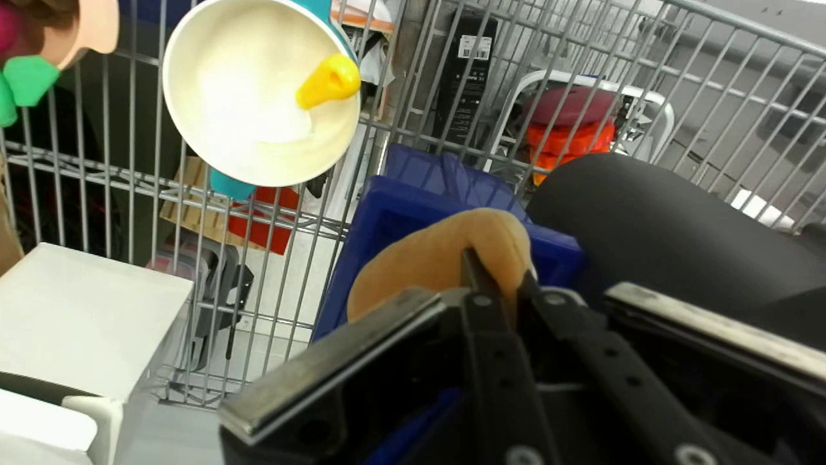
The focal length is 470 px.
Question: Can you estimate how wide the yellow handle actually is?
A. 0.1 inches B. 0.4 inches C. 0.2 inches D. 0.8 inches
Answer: D. 0.8 inches

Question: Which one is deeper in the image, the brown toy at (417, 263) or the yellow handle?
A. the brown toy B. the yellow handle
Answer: B. the yellow handle

